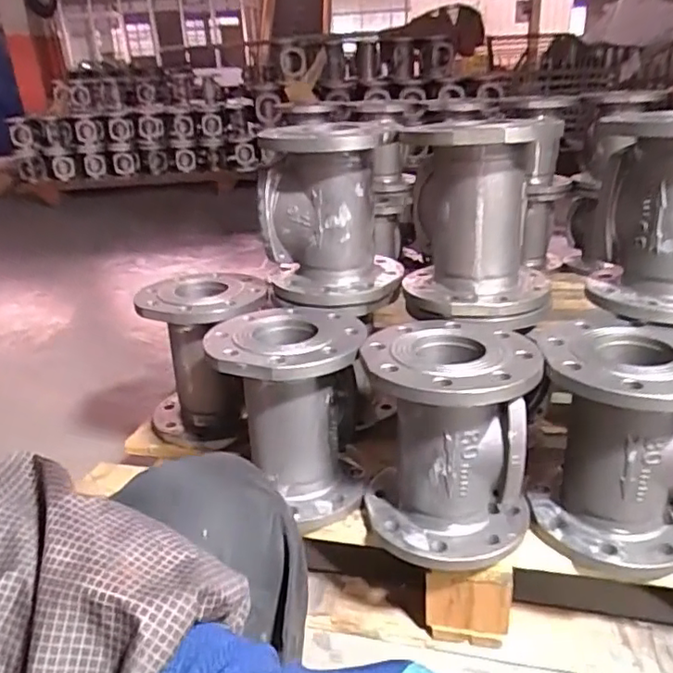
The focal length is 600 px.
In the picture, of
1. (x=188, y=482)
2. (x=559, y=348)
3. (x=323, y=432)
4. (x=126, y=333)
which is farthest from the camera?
(x=126, y=333)

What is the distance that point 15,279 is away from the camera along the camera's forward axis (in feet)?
8.38

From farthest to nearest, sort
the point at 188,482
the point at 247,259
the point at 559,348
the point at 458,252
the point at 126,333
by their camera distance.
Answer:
the point at 247,259, the point at 126,333, the point at 458,252, the point at 559,348, the point at 188,482

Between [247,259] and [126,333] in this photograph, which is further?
[247,259]

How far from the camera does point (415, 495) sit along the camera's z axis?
691 mm

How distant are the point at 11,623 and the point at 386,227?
51.36 inches

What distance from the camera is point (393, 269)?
0.90 meters

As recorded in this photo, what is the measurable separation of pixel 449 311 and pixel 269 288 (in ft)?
0.90

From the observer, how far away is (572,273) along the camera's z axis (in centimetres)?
154.7

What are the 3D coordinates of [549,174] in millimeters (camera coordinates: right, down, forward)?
(506, -384, 1433)

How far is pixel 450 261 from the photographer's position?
869mm

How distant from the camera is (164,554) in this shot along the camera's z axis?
0.25 metres

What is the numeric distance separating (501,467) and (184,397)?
20.06 inches

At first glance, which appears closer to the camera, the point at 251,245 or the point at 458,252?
the point at 458,252

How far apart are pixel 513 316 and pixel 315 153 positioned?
314 mm

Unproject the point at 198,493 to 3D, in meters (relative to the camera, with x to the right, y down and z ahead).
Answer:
(-0.077, 0.088, 0.339)

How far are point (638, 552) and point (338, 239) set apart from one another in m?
0.52

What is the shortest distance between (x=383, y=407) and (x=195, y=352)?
305mm

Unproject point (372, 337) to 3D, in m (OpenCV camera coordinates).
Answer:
(0.042, 0.002, 0.715)

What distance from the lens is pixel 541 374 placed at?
623 mm

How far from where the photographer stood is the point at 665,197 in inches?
26.25

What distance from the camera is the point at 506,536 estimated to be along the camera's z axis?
682mm

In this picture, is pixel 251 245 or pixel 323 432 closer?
pixel 323 432
